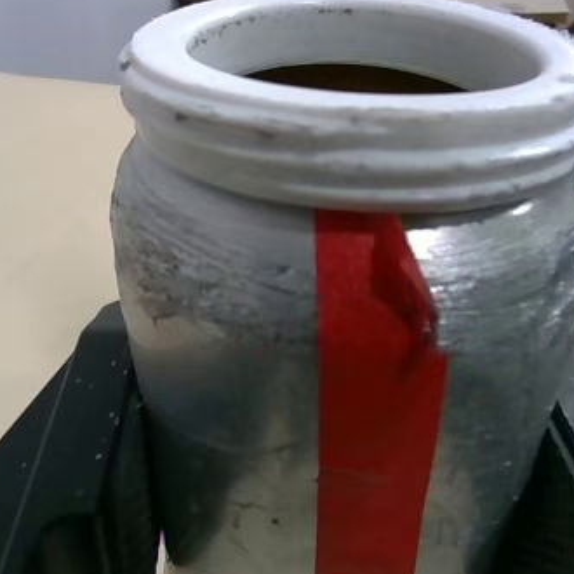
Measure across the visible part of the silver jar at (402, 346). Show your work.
Physical size ≈ 4.0 cm
Edges: (127, 325), (566, 359)
Apparent size = √((566 - 127)² + (359 - 325)²) = 440 px
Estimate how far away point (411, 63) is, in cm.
7.1
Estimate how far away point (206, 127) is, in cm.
5.4
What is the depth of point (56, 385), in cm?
7.0
